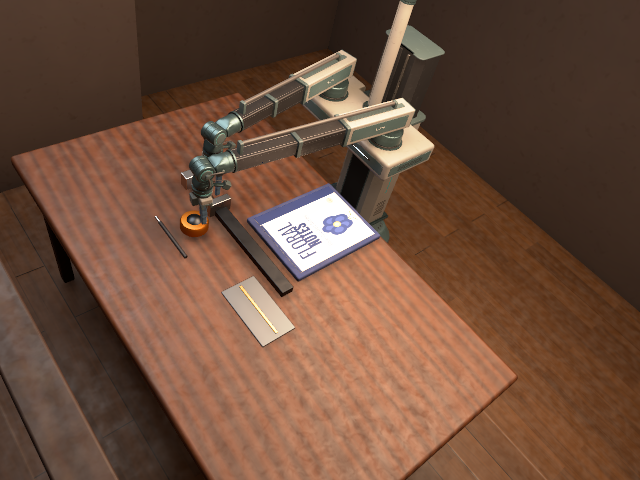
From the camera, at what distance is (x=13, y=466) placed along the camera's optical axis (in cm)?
198.5

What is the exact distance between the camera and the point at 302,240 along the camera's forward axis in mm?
1942

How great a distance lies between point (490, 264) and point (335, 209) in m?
1.419

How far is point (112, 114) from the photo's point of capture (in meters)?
2.875

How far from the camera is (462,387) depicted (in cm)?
171.3

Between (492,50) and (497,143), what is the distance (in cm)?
56.8

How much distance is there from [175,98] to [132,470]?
2349 mm

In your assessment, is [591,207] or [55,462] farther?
[591,207]

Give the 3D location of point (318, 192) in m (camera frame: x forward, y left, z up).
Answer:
(2.117, 0.006, 0.187)

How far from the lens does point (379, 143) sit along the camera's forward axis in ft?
6.866

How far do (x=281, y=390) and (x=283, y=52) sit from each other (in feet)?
10.029

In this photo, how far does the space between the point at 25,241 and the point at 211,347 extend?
4.949 ft

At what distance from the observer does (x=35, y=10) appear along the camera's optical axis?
2.264 meters

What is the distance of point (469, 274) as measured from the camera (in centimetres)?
303.4

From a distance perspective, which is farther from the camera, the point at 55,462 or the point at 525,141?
the point at 525,141

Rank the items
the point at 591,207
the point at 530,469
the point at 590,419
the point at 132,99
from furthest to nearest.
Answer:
the point at 591,207, the point at 132,99, the point at 590,419, the point at 530,469

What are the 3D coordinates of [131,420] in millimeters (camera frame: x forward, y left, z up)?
(2171, 762, -730)

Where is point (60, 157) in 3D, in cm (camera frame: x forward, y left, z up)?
(201.0, 97.1, 30.9)

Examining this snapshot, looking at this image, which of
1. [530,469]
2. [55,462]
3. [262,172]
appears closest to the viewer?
[55,462]

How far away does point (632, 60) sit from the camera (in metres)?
2.625

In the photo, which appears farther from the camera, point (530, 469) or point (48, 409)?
point (530, 469)

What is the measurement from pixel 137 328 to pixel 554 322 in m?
2.254

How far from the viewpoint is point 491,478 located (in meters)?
2.304
